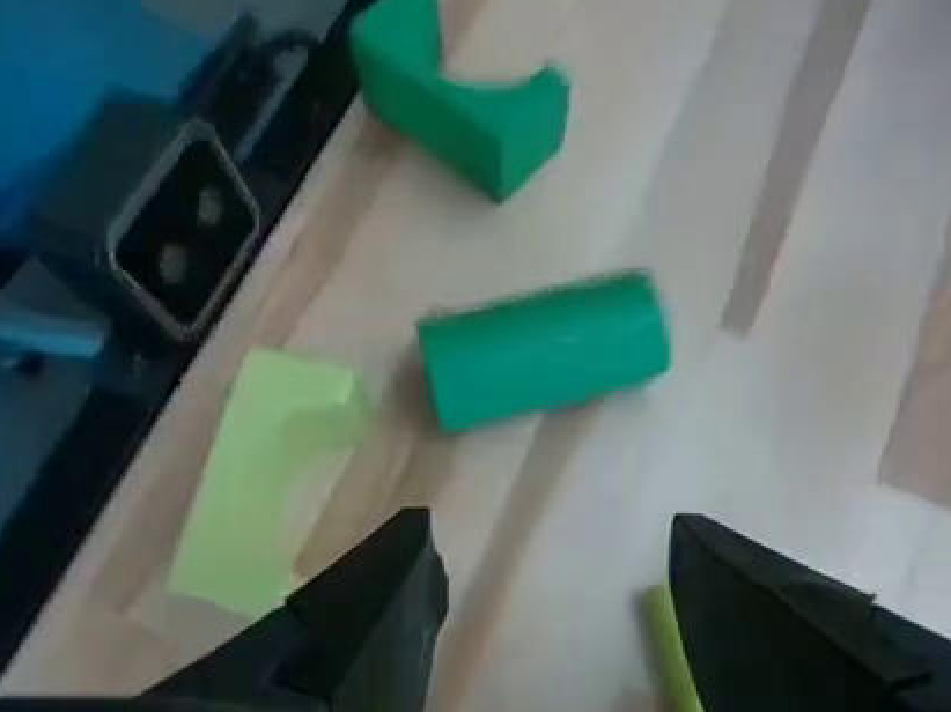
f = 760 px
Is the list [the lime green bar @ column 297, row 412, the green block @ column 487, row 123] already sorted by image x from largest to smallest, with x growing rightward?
No.
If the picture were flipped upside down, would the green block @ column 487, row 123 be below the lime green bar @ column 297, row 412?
Yes.
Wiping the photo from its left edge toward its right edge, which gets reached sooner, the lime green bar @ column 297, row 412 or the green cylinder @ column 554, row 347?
The lime green bar.
